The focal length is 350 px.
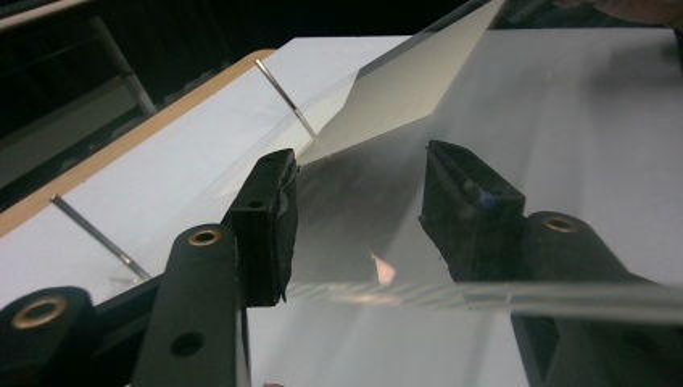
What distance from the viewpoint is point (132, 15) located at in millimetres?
1926

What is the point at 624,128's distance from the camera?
0.904 ft

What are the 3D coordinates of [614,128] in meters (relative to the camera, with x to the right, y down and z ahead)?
(0.218, -0.053, 0.278)

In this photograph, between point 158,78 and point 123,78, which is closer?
point 123,78

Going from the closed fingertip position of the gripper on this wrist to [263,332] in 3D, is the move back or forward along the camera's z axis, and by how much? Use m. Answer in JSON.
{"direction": "forward", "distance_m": 0.092}

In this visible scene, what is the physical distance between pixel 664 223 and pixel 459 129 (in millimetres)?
158

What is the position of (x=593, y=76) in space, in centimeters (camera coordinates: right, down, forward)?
(24.8, -11.6, 34.2)

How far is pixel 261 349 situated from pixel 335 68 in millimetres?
384

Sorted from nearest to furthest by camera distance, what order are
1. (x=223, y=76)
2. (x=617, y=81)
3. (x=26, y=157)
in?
1. (x=617, y=81)
2. (x=223, y=76)
3. (x=26, y=157)

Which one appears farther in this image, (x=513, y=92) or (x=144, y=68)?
(x=144, y=68)

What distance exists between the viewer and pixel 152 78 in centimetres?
209.6

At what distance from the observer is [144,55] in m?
2.023

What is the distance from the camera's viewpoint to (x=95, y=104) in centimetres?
160.4

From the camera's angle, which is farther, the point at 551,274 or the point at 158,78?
the point at 158,78

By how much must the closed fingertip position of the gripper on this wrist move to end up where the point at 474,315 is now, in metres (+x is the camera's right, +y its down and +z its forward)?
(0.065, 0.068, 0.075)

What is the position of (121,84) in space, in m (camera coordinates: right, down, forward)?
(-1.069, -0.530, 1.684)

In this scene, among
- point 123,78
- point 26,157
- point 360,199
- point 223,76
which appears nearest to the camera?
point 360,199

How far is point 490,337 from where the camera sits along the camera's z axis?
17.3 cm

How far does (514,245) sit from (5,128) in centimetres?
194.8

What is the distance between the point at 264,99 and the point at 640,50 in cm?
42.0

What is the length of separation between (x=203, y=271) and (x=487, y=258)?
59 mm

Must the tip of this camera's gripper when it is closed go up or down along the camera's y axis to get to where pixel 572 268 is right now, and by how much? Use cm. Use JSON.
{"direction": "down", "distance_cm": 1.8}

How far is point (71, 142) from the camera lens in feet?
5.094

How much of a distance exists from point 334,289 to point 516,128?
0.696 ft

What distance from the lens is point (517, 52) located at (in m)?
0.416

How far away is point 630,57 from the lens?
14.10 inches

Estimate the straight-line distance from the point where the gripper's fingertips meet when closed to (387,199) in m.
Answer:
0.159
